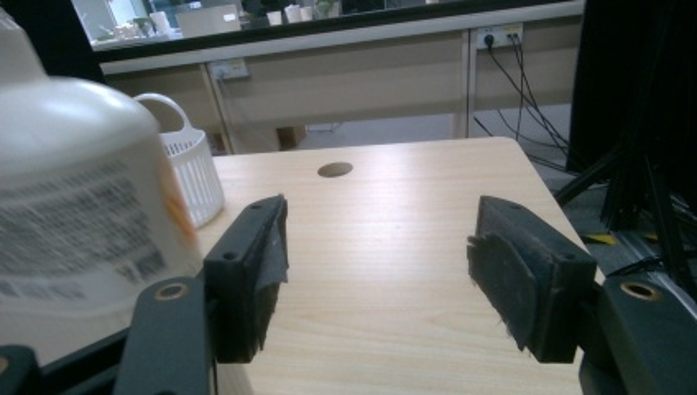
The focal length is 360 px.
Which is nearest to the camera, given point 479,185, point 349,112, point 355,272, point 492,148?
point 355,272

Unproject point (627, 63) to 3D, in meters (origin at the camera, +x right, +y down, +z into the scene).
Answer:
(0.843, -0.405, 1.071)

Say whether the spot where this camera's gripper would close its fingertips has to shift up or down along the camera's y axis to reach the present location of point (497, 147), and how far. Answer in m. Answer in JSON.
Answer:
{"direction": "up", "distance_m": 0.075}

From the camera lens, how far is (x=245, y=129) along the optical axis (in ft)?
6.174

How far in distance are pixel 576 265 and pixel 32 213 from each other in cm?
13.4

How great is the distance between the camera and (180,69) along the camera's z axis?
1.694 meters

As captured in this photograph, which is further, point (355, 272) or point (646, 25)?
point (646, 25)

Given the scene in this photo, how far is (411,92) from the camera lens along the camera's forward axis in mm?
1649

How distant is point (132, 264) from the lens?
110mm

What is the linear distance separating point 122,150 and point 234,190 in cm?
38.6

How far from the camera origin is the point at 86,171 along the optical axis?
98 mm

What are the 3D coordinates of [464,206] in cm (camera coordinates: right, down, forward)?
(12.1, 0.9, 37.0)

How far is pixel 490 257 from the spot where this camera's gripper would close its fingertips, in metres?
0.036

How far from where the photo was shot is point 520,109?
1.579m

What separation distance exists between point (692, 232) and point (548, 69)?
2.595ft

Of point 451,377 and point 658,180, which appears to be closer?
point 451,377

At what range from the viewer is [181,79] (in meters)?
1.719

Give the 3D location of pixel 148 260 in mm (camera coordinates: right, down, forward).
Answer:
(-63, 20, 112)

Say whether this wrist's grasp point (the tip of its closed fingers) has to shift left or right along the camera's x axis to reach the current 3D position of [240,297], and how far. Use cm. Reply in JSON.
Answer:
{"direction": "left", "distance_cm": 3.0}

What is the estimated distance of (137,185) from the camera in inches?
4.18

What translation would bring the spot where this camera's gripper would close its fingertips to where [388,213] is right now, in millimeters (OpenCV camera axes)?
(35, 10, 268)

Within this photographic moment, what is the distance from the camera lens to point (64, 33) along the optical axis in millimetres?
1221

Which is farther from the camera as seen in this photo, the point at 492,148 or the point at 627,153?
the point at 627,153

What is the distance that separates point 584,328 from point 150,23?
2283 millimetres

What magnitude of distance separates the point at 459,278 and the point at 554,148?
162.8 cm

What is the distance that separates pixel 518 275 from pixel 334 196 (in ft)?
1.159

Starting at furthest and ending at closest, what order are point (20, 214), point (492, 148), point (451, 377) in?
point (492, 148)
point (451, 377)
point (20, 214)
